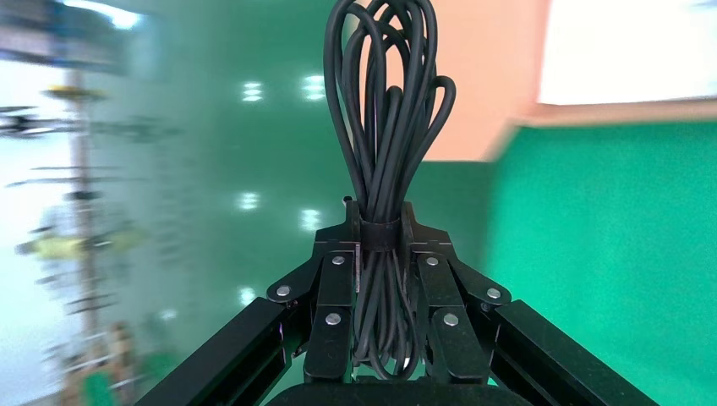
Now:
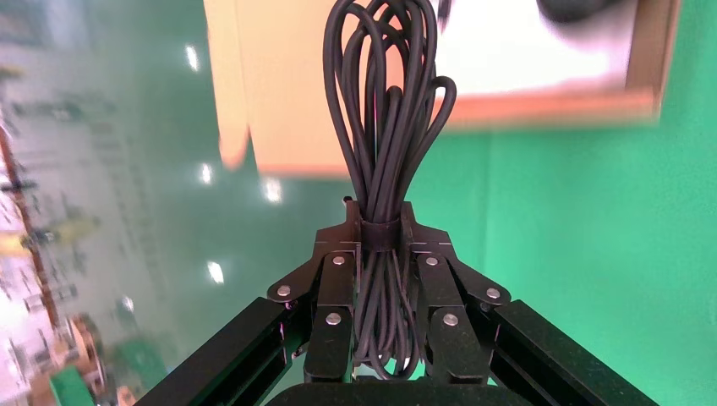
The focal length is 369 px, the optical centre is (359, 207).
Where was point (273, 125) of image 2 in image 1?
hidden
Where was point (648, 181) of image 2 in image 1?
out of view
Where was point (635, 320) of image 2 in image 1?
out of view
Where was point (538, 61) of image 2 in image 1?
[666, 41]
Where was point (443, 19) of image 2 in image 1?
hidden
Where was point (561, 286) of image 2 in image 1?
[671, 238]
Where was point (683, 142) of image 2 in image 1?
out of view
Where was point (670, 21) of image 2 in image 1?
out of view
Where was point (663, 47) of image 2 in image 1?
out of view
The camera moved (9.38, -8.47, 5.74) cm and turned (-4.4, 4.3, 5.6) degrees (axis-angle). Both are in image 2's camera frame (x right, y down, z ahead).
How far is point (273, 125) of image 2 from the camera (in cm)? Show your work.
In image 1: hidden, so can't triangulate
Depth ≈ 40.3 cm
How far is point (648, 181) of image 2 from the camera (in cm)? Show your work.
In image 1: out of view, so can't triangulate
Depth ≈ 23.3 cm
